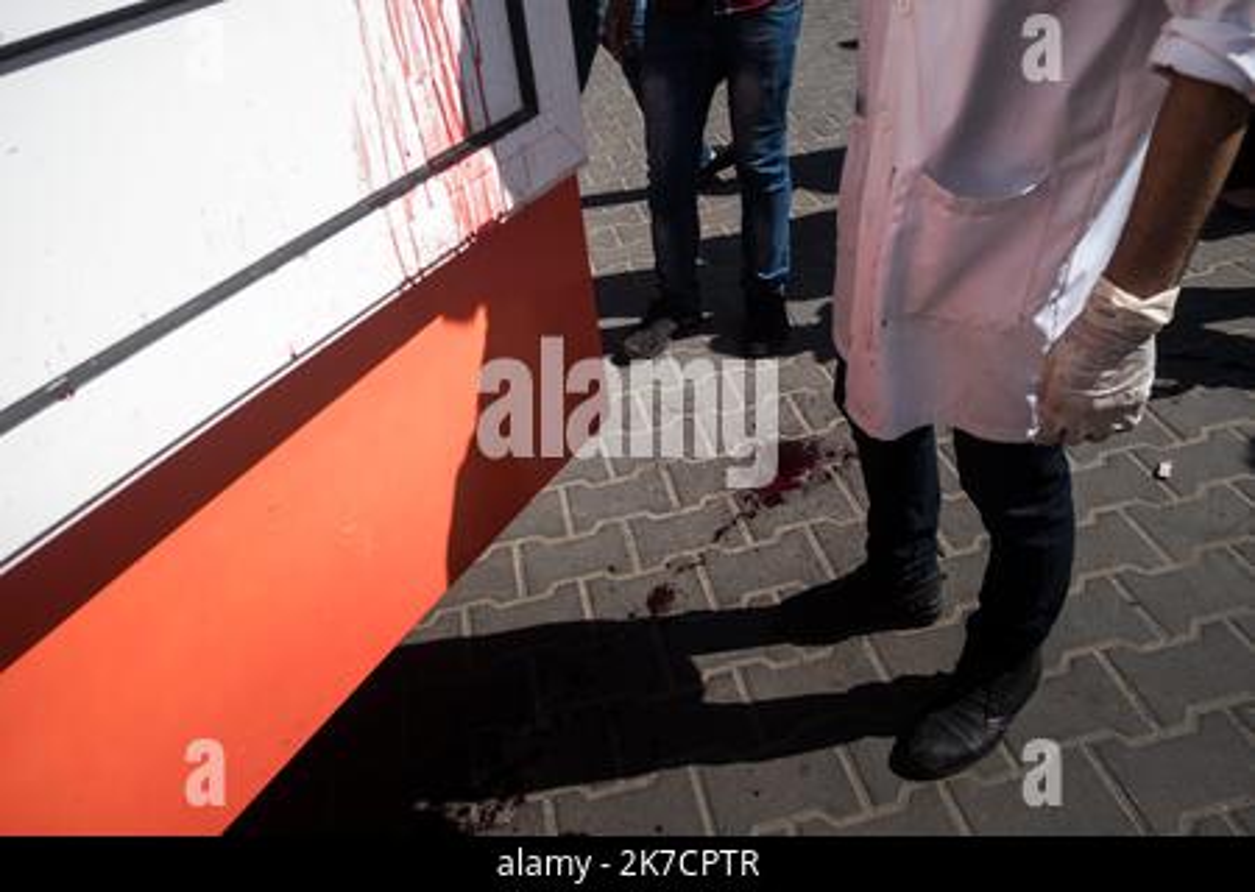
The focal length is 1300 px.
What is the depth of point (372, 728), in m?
1.630
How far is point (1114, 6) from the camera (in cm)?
107.9
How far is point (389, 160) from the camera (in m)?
1.074
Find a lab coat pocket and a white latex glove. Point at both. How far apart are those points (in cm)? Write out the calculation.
Lab coat pocket: at (969, 255), depth ≈ 122.6 cm
White latex glove: at (1103, 366), depth ≈ 115.3 cm
Difference across the image ≈ 14.8 cm
Depth difference = 122.6 - 115.3 = 7.3 cm
Straight-line distance = √(difference across the image² + depth difference²) = √(14.8² + 7.3²) = 16.5 cm
